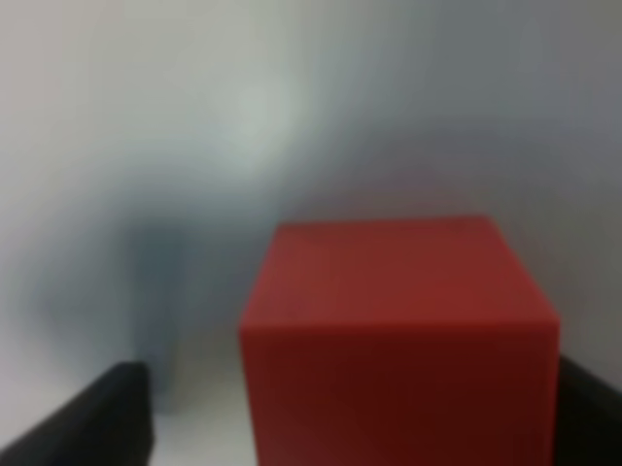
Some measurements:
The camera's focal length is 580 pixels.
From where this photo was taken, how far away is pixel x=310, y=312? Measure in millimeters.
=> 88
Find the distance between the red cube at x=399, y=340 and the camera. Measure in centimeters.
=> 8.5
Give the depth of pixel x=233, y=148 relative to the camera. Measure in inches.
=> 4.5
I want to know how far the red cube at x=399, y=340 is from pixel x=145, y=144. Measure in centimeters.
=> 6.5
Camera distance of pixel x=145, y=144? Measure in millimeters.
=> 117
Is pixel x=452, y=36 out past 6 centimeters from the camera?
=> yes
